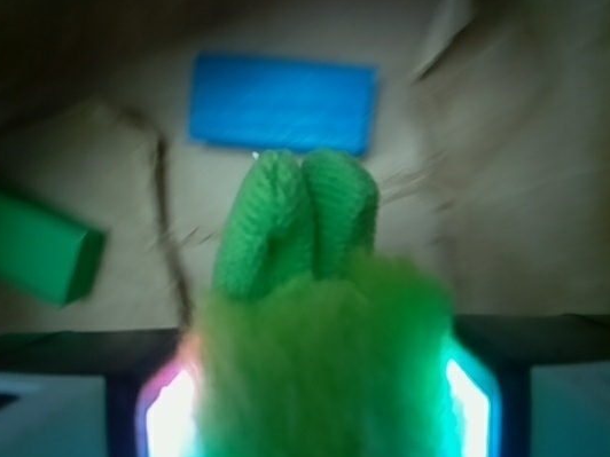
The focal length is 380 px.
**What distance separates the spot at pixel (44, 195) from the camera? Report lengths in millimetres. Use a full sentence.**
Along the camera's viewing axis, the spot at pixel (44, 195) is 142 millimetres out.

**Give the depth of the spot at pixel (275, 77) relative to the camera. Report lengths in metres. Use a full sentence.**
The spot at pixel (275, 77) sits 0.13 metres from the camera.

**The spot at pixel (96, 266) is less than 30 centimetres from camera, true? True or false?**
true

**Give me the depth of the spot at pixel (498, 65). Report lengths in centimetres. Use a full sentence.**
The estimated depth of the spot at pixel (498, 65) from the camera is 13 centimetres.

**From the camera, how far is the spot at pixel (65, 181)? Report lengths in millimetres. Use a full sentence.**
Seen from the camera, the spot at pixel (65, 181) lies at a depth of 143 millimetres.

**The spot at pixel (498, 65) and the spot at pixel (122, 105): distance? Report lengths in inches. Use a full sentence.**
From the spot at pixel (498, 65) to the spot at pixel (122, 105) it is 5 inches.

